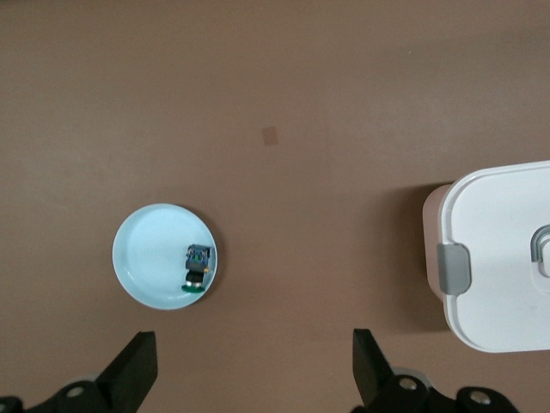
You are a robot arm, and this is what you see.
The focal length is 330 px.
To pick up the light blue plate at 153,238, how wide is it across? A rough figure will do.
Roughly 18 centimeters.
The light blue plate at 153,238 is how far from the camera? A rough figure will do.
59 centimeters from the camera.
